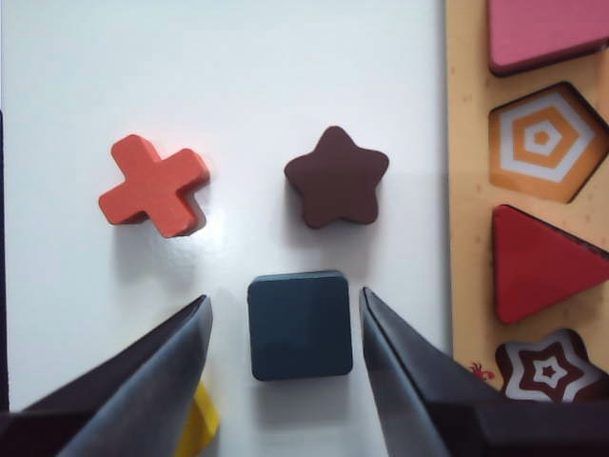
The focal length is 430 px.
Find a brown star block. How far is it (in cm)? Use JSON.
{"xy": [335, 178], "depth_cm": 14.4}
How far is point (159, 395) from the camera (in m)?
0.082
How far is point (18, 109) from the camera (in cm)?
15.4
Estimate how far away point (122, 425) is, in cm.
6.8
